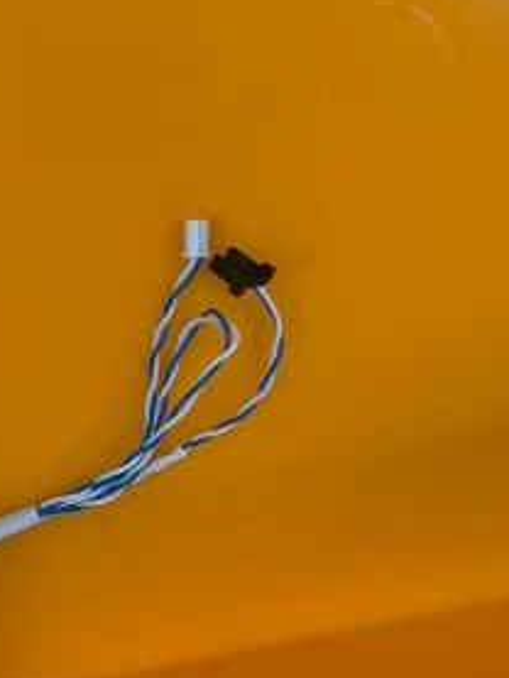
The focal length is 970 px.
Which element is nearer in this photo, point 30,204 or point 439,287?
point 30,204

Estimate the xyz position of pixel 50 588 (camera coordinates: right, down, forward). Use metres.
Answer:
(-0.050, 0.061, 0.231)

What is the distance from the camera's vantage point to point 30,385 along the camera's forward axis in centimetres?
21.5

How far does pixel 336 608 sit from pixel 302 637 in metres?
0.012

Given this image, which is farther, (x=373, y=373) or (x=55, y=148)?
(x=373, y=373)

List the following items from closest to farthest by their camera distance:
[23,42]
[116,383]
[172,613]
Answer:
[23,42], [116,383], [172,613]

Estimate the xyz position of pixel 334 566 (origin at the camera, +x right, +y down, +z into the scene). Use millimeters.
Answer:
(19, 56, 241)

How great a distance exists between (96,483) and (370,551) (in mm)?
71

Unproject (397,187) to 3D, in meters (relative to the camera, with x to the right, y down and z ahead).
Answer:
(0.031, -0.033, 0.215)

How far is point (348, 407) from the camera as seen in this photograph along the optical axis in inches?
9.01

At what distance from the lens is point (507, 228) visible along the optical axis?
0.222 metres

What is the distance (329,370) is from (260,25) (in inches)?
3.06

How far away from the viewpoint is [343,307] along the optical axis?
0.726 ft

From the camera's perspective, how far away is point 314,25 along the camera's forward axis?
20.1 cm

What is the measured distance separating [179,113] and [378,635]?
13.8cm

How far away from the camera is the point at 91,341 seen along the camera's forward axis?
0.702ft

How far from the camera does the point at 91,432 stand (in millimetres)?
220

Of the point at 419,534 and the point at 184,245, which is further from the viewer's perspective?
the point at 419,534

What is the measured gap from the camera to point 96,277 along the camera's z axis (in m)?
0.210

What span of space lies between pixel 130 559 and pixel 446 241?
0.104m

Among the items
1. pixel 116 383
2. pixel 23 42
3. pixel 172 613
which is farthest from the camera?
pixel 172 613

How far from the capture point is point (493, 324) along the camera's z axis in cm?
22.9

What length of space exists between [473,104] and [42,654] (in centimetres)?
16.4
